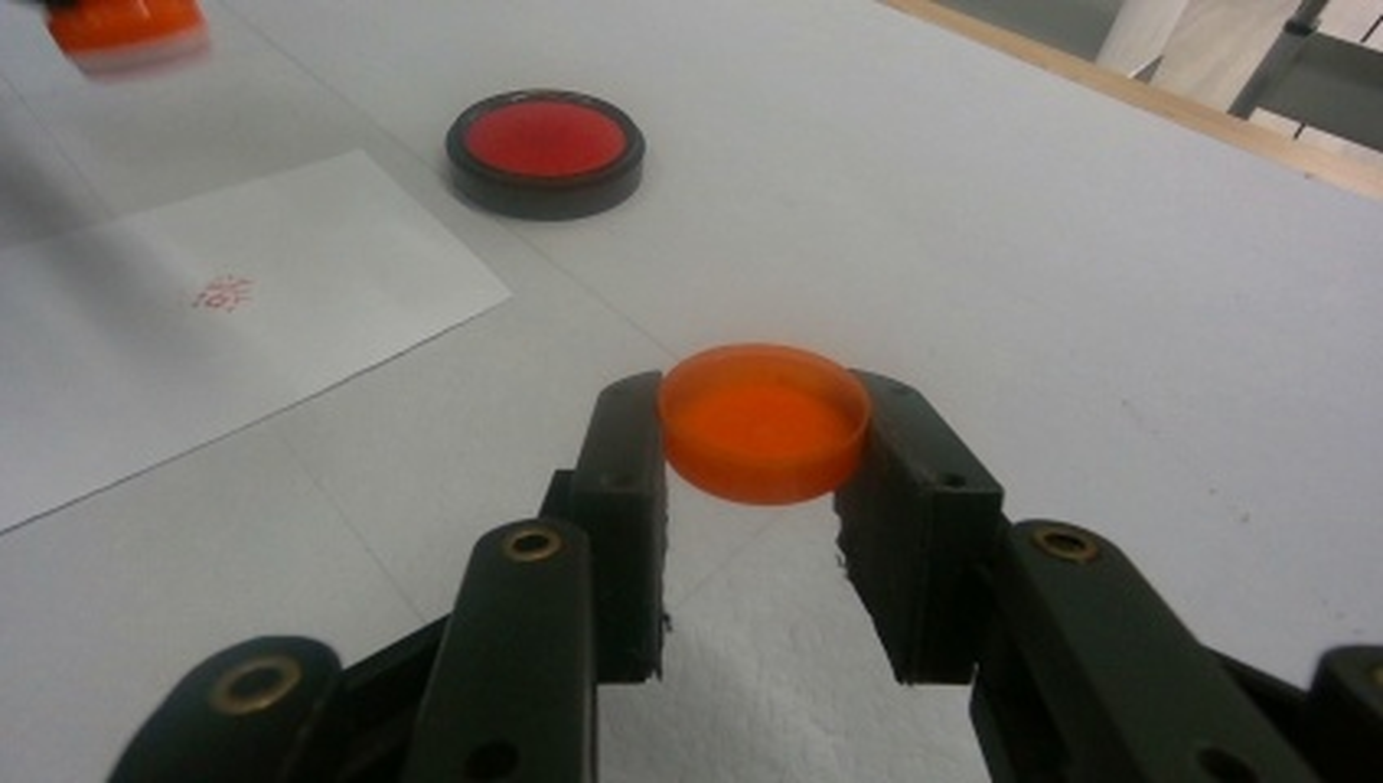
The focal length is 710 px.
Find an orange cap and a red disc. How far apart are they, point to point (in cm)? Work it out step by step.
Orange cap: pixel (755, 464), depth ≈ 7.5 cm
Red disc: pixel (539, 138), depth ≈ 24.9 cm
Difference in the image plane ≈ 11.3 cm
Depth difference = 24.9 − 7.5 = 17.4 cm
Distance = √(difference in the image plane² + depth difference²) = √(11.3² + 17.4²) = 20.7 cm
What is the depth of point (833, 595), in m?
0.154
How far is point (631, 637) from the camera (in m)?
0.069
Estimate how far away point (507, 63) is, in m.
0.313
